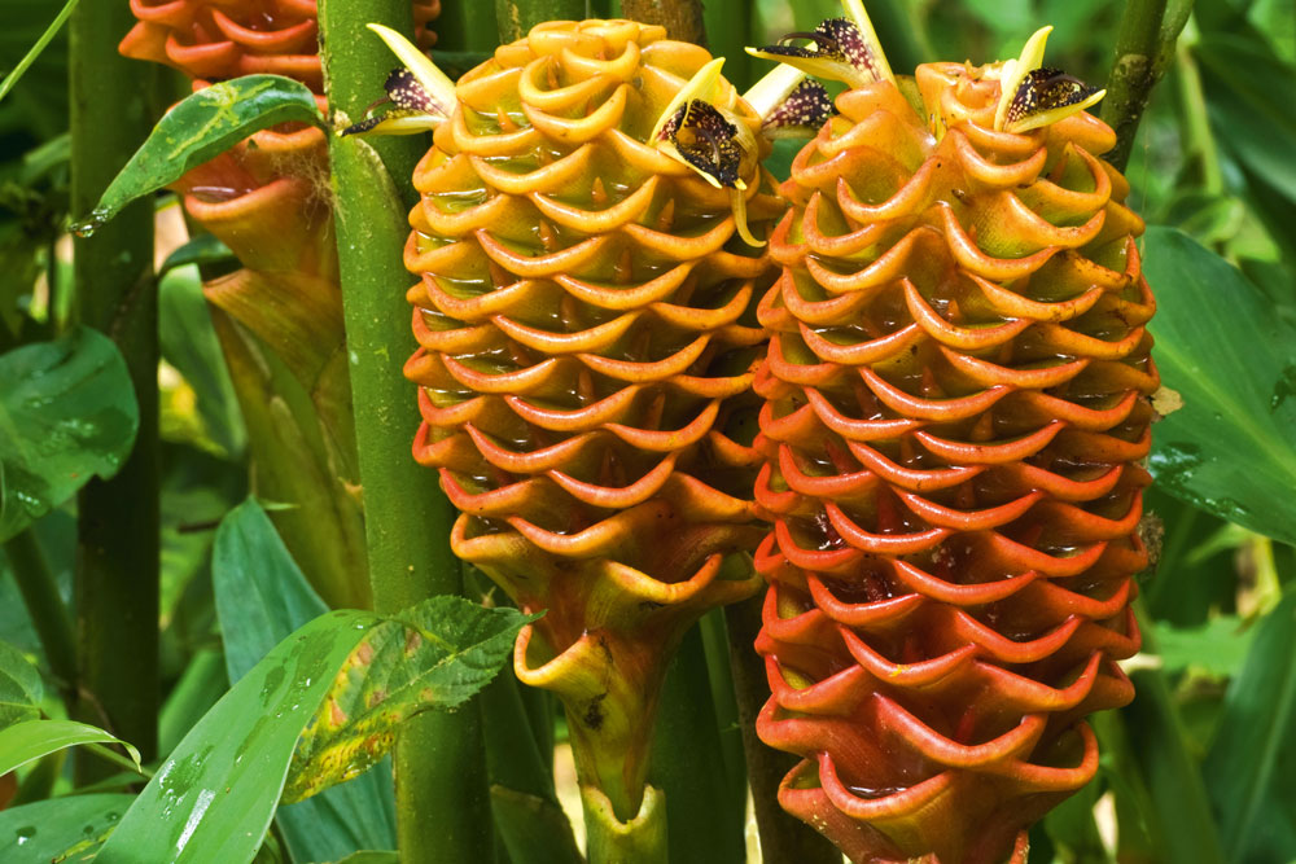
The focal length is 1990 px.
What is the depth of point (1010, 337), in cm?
42.1
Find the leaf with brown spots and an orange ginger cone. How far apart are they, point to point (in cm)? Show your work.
Leaf with brown spots: pixel (399, 685), depth ≈ 46.7 cm
Orange ginger cone: pixel (594, 358), depth ≈ 45.7 cm
Difference across the image ≈ 8.9 cm
Depth difference = 46.7 - 45.7 = 1.0 cm
Total distance = √(difference across the image² + depth difference²) = √(8.9² + 1.0²) = 9.0 cm
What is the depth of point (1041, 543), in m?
0.44
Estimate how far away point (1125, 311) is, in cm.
43.8
